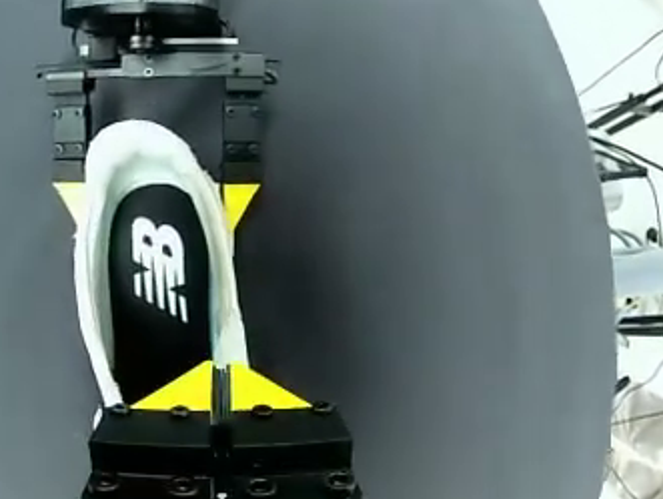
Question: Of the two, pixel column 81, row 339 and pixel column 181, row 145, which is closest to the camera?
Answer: pixel column 181, row 145

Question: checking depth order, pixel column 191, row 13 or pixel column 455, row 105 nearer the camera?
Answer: pixel column 191, row 13

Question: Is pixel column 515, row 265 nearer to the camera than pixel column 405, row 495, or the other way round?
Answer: pixel column 405, row 495

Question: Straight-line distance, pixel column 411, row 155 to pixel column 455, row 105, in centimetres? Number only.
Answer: 6.9

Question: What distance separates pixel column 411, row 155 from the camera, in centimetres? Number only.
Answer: 31.9

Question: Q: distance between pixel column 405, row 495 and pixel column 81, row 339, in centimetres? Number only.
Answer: 26.6

